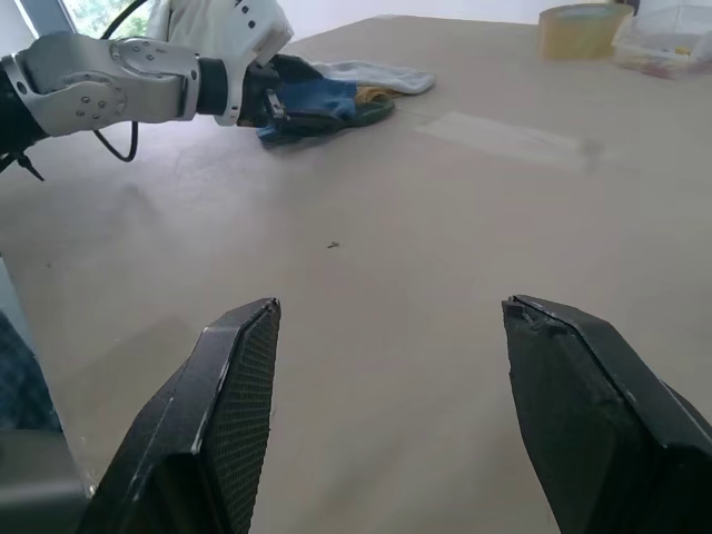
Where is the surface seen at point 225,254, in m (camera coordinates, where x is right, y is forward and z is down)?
(-0.088, 0.303, -0.010)

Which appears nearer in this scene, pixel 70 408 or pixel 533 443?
pixel 533 443

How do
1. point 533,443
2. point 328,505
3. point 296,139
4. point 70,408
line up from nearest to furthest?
point 533,443, point 328,505, point 70,408, point 296,139

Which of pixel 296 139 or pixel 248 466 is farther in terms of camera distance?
pixel 296 139

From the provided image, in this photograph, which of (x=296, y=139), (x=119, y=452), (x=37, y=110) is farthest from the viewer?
(x=296, y=139)

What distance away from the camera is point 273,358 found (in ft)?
0.31

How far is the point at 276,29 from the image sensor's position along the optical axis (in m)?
0.36

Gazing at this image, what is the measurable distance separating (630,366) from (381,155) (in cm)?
34.7

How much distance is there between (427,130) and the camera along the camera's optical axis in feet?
1.38

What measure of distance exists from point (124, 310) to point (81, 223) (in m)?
0.15

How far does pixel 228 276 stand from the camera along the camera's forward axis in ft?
0.93

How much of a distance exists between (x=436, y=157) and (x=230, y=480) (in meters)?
0.34

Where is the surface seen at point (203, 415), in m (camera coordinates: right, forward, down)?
(-0.021, 0.061, 0.021)

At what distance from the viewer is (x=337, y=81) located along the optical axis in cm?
47.8

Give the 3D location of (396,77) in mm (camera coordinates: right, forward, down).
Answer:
(52, 515, -225)

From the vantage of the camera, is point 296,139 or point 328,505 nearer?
point 328,505

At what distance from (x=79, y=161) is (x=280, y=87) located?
0.25m

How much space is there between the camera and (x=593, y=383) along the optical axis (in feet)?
0.21

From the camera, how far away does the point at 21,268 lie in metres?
0.33

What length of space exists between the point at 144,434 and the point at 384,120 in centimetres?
44.0

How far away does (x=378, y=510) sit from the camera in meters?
0.14

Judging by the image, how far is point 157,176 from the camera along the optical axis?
424 mm

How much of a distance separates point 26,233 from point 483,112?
43.6cm
